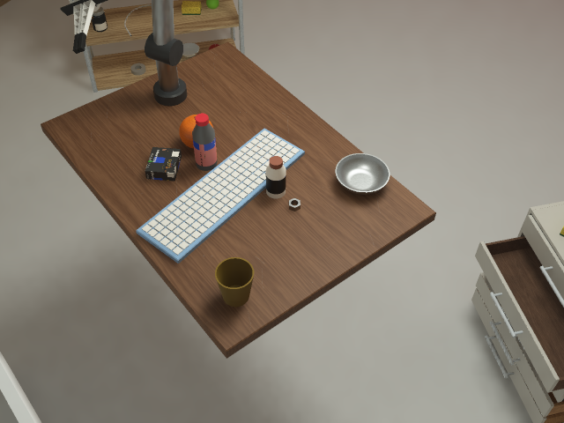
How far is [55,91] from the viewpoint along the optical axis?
3.243 m

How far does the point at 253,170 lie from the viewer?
5.332 feet

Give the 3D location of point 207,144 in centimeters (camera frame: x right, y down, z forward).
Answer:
(-17.2, -15.3, 158.5)

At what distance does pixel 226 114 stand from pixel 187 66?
23.2 centimetres

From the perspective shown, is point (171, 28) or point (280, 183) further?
point (171, 28)

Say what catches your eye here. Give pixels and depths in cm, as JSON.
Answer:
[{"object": "cup", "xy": [234, 278], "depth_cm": 141.2}, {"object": "bottle", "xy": [204, 144], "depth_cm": 158.1}]

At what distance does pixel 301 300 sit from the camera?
1.408 metres

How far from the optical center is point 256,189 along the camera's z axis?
62.62 inches

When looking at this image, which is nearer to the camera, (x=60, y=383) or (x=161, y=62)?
(x=161, y=62)

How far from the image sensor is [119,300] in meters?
2.478

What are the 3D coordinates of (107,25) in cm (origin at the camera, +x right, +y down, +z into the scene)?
(-79.1, -83.8, 310.8)

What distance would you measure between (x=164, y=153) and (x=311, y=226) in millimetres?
401

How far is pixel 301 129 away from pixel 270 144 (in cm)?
10.8

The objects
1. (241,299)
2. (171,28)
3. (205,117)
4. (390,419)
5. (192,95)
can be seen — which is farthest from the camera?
(390,419)

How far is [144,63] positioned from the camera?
11.052 ft

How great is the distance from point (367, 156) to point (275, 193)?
0.804ft

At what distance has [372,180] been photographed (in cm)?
162.6

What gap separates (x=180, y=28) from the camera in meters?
3.129
